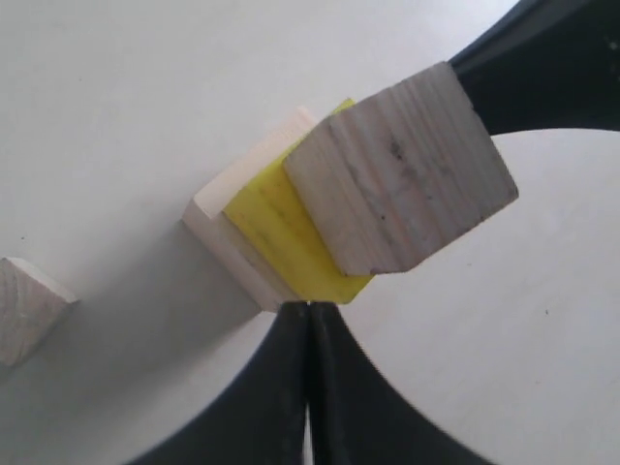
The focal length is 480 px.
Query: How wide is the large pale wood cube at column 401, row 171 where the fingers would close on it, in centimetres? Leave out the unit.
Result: 6.4
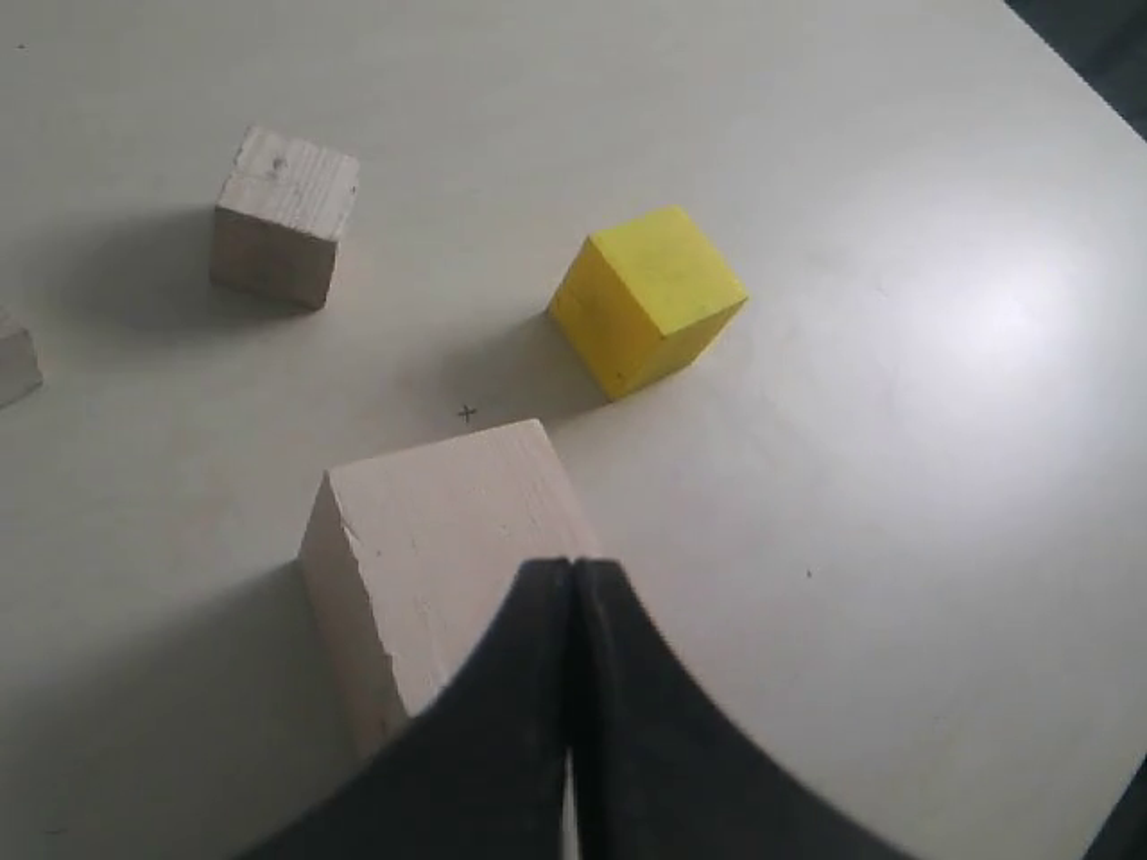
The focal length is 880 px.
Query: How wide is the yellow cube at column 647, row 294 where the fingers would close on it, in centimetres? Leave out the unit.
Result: 8.2
